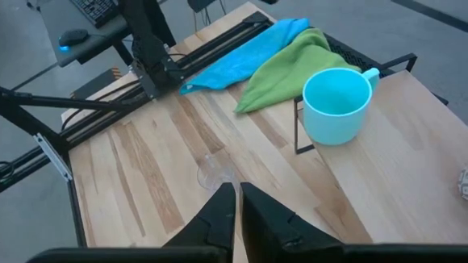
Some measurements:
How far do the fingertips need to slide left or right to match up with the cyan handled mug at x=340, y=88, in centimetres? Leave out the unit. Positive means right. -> 18.3
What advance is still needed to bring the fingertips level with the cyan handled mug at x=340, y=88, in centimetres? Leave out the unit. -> 30.3
